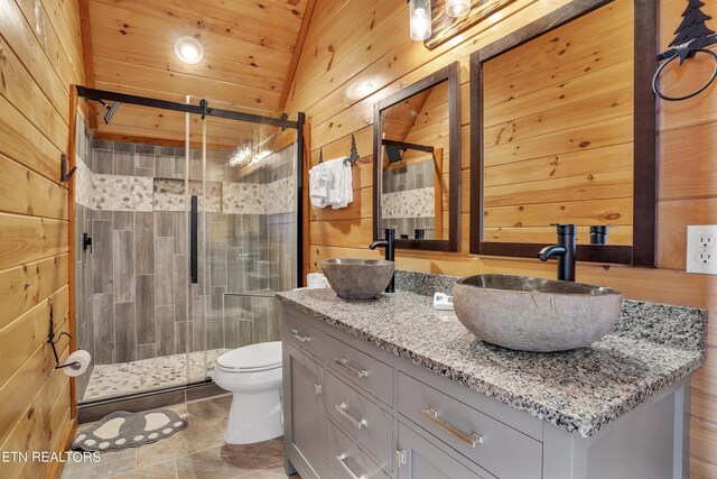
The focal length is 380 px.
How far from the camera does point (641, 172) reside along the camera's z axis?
1011 millimetres

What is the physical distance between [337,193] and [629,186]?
156 centimetres

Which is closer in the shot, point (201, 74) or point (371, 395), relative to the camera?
point (371, 395)

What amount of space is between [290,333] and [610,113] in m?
1.43

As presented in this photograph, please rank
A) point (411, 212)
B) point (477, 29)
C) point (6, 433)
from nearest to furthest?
point (6, 433), point (477, 29), point (411, 212)

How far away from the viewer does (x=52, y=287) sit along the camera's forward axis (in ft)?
5.79

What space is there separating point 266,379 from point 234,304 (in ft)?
2.91

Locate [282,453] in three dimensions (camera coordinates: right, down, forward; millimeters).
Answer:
(-400, 1131, 2008)

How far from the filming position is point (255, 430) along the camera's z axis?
6.95 ft

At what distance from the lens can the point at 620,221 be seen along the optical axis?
3.48 feet

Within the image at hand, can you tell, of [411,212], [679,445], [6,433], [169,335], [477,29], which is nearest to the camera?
[679,445]

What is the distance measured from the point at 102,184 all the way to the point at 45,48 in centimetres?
203

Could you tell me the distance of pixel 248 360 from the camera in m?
2.17

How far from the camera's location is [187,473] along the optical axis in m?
1.84

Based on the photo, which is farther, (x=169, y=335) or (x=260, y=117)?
(x=169, y=335)

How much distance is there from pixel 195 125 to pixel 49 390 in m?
1.85

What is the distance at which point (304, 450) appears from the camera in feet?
5.30

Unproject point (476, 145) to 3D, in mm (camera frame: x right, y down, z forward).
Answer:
(462, -368, 1484)

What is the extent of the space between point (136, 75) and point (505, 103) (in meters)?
2.64

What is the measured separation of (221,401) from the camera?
2.65 metres

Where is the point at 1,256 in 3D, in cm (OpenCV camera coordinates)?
(-105, 5, 112)

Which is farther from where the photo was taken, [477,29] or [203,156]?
[203,156]

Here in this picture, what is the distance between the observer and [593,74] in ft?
3.71
